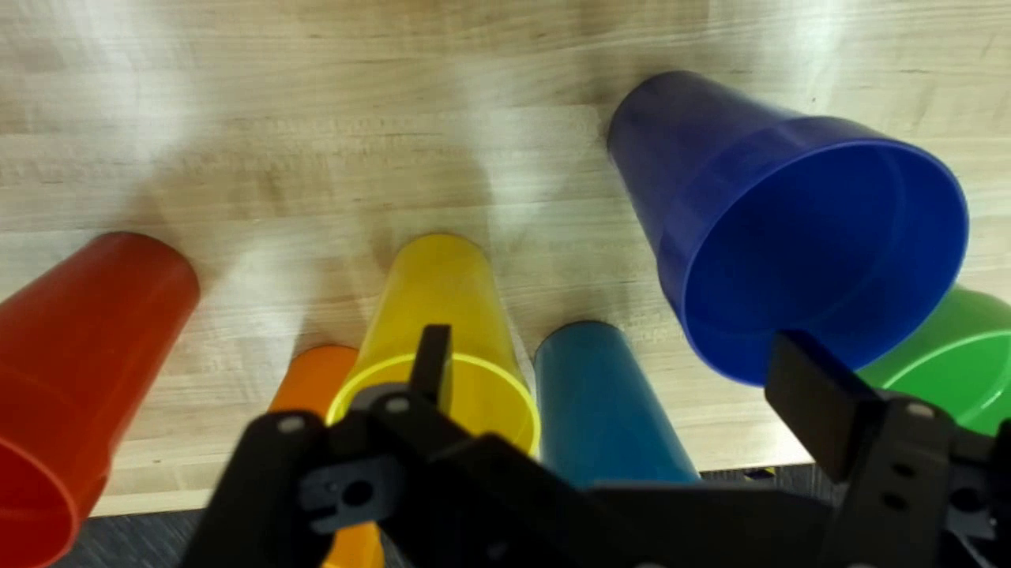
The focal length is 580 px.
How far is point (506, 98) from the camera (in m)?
0.293
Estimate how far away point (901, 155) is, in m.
0.177
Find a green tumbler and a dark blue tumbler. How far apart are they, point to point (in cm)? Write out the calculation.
Green tumbler: pixel (964, 334), depth ≈ 19.7 cm
Dark blue tumbler: pixel (802, 214), depth ≈ 23.6 cm
Gap in the image plane ≈ 5.8 cm
Depth gap = 23.6 − 19.7 = 3.9 cm
Straight-line distance = √(gap in the image plane² + depth gap²) = √(5.8² + 3.9²) = 7.0 cm
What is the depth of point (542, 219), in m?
0.330
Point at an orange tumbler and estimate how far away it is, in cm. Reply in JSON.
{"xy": [92, 322], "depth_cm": 25.6}
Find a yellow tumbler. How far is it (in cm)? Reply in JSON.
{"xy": [440, 290], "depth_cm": 26.3}
